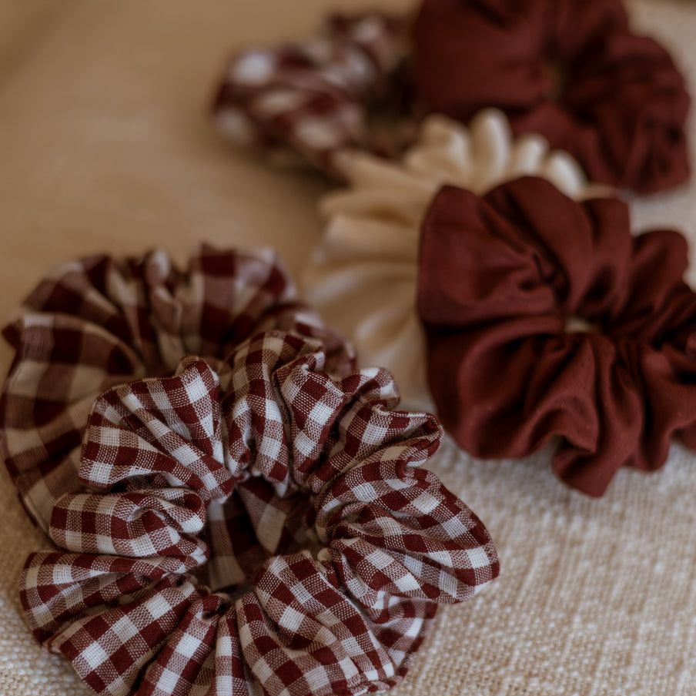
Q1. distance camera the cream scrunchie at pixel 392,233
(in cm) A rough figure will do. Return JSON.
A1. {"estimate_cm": 45}

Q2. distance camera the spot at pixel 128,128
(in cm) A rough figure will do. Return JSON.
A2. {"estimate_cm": 53}

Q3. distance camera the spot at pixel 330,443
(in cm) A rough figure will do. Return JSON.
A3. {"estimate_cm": 39}

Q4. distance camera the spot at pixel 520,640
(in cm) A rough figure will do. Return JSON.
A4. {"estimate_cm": 39}

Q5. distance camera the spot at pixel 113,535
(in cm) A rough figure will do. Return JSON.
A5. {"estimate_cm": 37}

